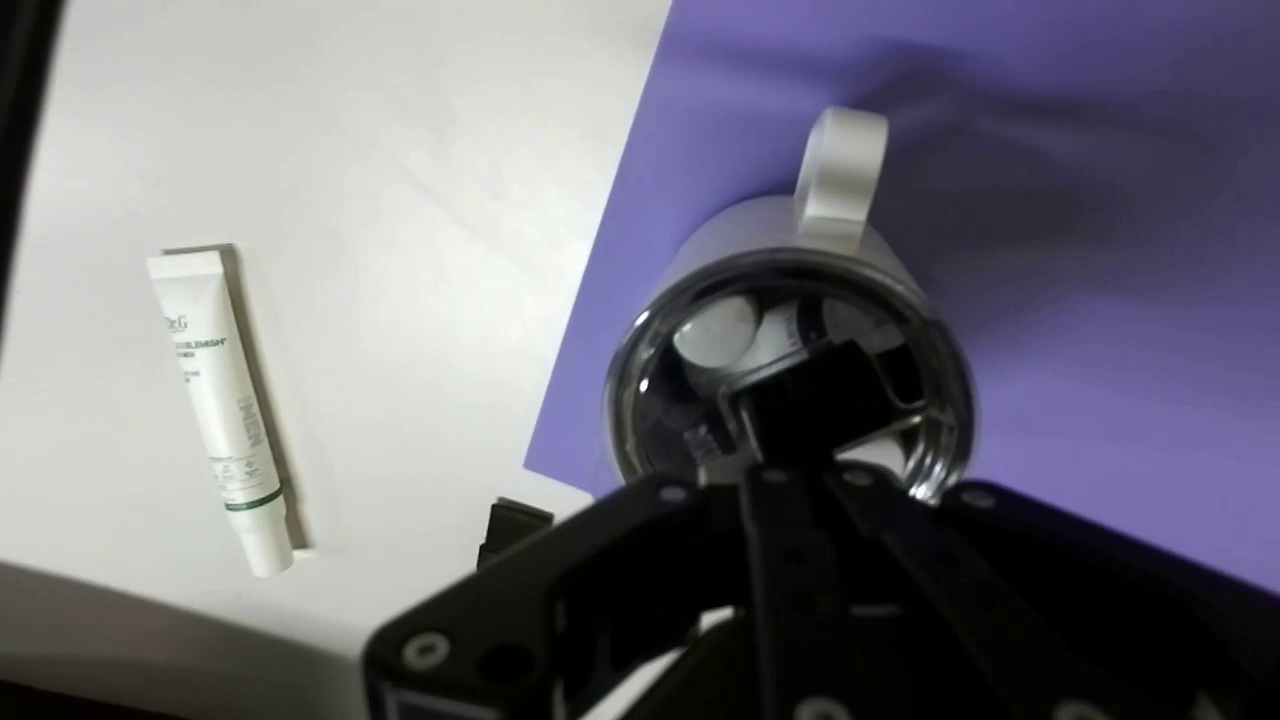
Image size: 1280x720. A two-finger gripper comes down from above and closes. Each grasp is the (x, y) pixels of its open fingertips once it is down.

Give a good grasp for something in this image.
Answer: [[199, 453], [301, 421]]

